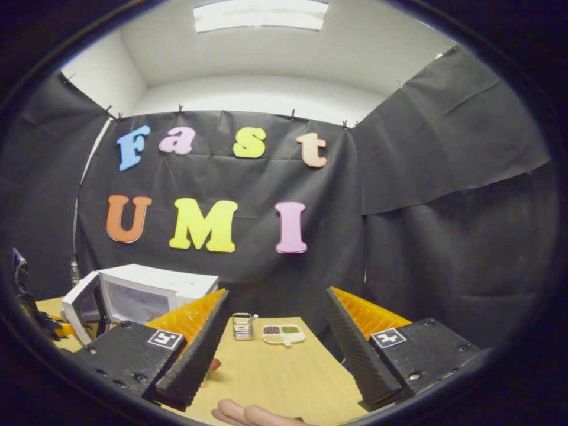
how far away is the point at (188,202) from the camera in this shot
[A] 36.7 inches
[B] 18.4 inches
A
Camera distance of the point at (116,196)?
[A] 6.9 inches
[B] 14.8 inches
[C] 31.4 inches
C
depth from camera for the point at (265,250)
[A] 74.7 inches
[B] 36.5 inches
B
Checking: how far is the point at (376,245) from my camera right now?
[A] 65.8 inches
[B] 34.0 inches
B
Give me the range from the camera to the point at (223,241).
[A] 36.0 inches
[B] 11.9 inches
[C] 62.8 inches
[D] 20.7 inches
A
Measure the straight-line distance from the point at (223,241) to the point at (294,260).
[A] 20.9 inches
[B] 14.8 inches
B
